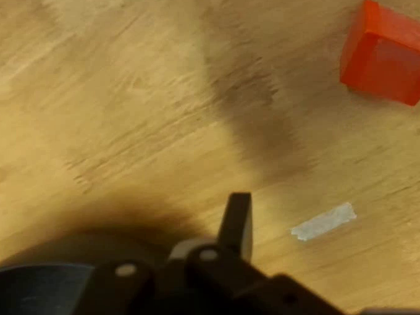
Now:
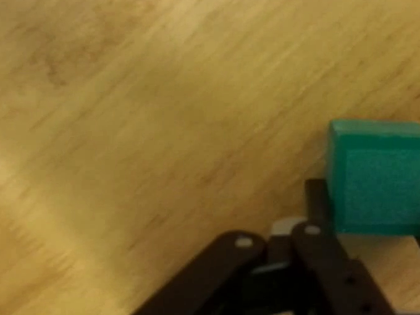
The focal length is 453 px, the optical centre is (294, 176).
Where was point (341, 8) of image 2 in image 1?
out of view
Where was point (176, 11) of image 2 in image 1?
out of view
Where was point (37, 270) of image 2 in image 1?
[294, 161]
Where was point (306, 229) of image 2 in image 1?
on the gripper
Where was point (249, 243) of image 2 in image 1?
on the gripper
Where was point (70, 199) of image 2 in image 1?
[333, 122]
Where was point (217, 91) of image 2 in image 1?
out of view
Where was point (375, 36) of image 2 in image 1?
out of view
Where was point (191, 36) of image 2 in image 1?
out of view
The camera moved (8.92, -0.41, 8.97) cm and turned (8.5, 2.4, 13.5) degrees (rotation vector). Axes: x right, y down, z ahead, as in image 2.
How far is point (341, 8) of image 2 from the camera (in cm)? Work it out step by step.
Match in image 1: out of view, so can't triangulate
Depth by eye ≈ 15.4 cm
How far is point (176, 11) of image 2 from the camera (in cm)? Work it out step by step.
Match in image 1: out of view, so can't triangulate
Depth by eye ≈ 15.0 cm
